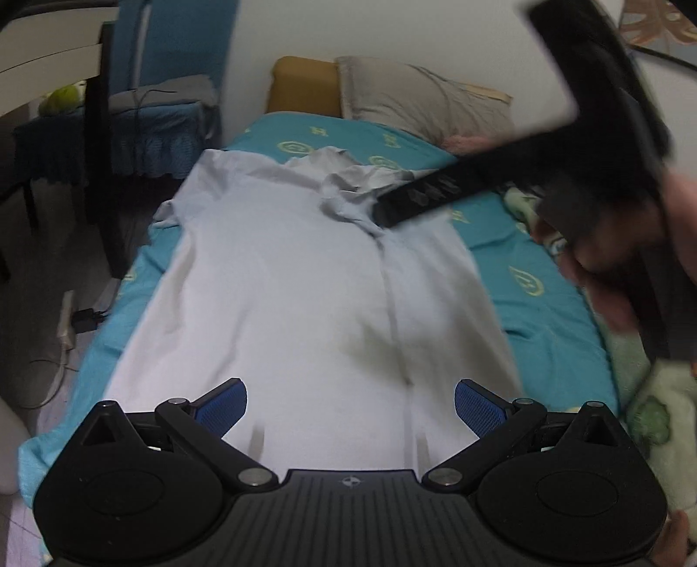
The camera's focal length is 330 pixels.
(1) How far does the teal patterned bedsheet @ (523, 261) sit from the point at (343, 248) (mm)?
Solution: 399 mm
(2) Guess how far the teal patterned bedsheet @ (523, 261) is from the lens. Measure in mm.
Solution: 573 mm
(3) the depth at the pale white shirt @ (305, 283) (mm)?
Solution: 321 mm
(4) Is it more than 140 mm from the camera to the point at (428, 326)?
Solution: yes
